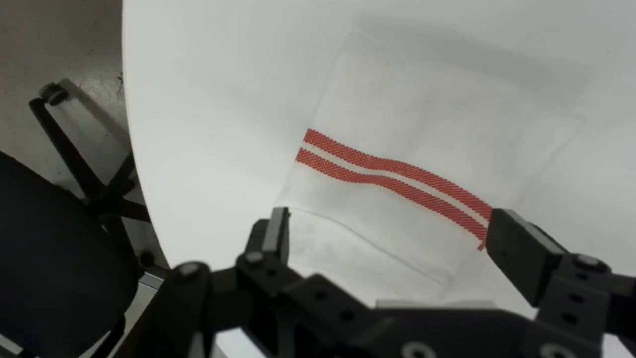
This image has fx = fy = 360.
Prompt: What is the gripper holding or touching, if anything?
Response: The gripper's open fingers are at the edges of a white cloth with red stripes, but it isn't clearly gripping it.

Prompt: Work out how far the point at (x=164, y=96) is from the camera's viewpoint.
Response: ~27.6 cm.

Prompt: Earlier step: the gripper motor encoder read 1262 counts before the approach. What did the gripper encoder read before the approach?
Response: The gripper encoder read 1262 counts before the approach.

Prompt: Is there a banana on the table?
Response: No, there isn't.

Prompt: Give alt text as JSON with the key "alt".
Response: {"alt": "A black gripper over a white cloth with two red stripes on a white table, with a black chair beside it."}

